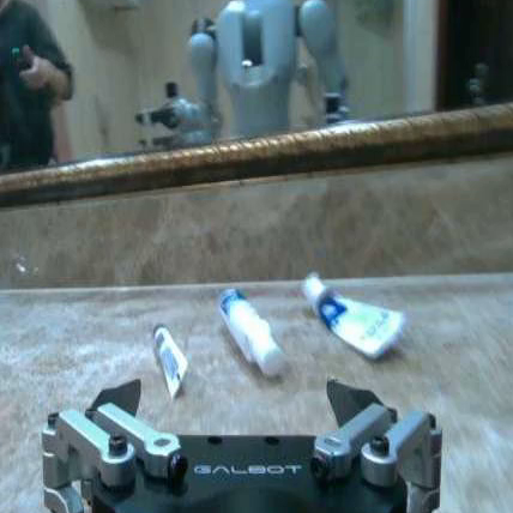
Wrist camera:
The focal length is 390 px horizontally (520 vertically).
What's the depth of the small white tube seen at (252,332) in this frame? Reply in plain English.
Looks like 0.437 metres.
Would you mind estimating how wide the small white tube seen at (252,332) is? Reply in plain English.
Just about 0.040 metres.
